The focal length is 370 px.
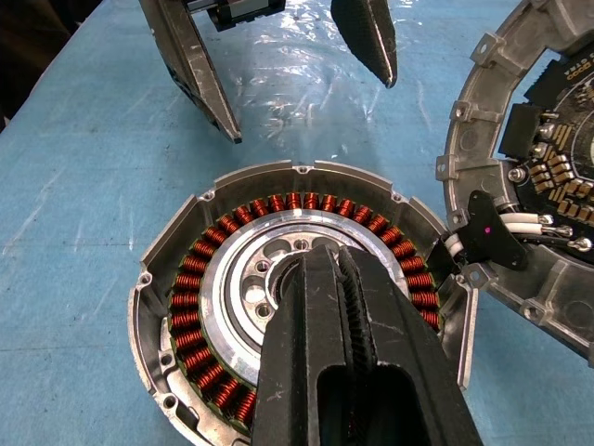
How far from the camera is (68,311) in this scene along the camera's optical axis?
0.424ft

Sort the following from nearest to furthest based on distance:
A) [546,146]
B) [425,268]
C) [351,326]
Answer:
[351,326] → [546,146] → [425,268]

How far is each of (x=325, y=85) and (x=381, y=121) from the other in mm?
43

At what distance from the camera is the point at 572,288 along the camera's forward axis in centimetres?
7.9

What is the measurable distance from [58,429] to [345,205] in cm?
11.2

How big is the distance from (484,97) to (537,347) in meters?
0.089

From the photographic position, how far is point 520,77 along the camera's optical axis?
9.4 cm

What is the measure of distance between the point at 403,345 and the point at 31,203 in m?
0.165

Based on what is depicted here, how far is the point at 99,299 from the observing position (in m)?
0.132

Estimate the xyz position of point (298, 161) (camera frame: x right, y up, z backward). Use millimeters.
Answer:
(3, 30, -175)

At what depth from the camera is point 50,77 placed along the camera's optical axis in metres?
0.213

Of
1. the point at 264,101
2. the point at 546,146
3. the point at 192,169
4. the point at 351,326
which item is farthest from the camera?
the point at 264,101

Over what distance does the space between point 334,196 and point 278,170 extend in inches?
0.88

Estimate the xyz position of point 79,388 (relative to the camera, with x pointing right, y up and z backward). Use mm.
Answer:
(-67, -52, -115)

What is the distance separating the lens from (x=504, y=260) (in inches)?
3.53

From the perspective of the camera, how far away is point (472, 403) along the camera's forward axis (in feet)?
0.383

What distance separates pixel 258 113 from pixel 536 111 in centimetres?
13.7

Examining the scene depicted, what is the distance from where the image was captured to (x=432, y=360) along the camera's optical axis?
0.061 meters

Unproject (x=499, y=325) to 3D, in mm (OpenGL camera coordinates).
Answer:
(75, -36, -132)

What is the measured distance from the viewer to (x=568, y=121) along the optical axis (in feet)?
0.280

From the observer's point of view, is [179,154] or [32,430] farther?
[179,154]

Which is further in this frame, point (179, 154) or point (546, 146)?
point (179, 154)
